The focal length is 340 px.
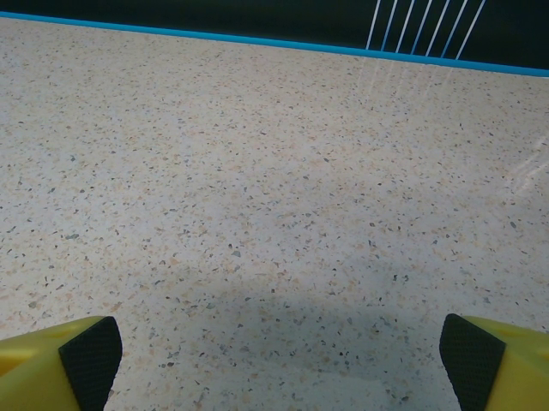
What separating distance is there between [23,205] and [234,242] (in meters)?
0.142

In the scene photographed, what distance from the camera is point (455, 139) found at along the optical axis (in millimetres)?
289

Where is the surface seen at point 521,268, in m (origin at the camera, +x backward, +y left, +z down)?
(-0.207, -0.154, 0.037)

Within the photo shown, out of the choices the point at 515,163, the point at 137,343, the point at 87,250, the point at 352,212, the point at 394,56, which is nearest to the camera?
the point at 137,343

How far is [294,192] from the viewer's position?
238 millimetres

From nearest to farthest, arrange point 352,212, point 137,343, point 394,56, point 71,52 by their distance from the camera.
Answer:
point 137,343 < point 352,212 < point 71,52 < point 394,56

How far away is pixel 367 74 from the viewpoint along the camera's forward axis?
0.355 metres

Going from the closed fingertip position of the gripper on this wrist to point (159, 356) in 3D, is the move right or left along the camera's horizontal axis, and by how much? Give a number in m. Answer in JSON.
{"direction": "left", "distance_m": 0.058}

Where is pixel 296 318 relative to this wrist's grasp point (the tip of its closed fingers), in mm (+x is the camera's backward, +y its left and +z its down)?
(-86, -10, 24)

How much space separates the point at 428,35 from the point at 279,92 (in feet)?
0.657

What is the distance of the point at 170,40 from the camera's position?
0.380m

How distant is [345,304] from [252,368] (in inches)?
2.37

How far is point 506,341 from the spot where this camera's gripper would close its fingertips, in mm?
53

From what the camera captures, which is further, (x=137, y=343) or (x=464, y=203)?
(x=464, y=203)

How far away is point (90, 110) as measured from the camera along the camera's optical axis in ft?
0.943

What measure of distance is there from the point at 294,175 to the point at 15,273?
0.596 feet

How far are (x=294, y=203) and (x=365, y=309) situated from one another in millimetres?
84

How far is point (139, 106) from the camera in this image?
29.4 centimetres

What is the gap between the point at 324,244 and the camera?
211 mm

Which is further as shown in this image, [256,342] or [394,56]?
[394,56]

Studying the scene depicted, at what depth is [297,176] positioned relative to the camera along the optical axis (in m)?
0.248

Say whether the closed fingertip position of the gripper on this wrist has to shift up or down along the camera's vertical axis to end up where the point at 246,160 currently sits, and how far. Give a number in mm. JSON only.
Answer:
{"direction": "up", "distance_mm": 72}

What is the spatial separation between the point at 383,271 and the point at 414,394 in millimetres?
67

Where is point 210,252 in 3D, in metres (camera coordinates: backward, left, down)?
(-0.202, 0.039, 0.026)

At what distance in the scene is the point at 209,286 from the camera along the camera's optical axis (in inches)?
7.39

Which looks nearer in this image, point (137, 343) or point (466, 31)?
point (137, 343)

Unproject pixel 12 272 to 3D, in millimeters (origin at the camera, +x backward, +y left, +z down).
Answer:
(-186, 148, 36)
